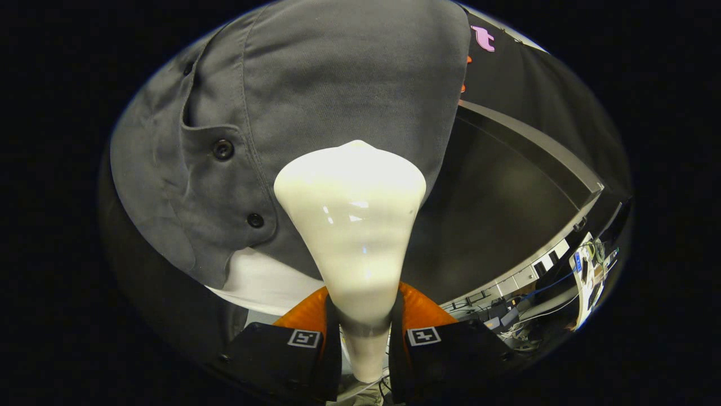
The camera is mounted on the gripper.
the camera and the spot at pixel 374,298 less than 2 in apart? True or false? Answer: false
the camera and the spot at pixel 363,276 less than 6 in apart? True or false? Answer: true
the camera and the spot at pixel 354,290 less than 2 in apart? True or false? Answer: false
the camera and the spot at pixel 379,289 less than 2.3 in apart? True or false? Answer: false
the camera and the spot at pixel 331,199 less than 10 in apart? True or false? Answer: true
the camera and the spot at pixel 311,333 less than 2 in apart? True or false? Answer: false
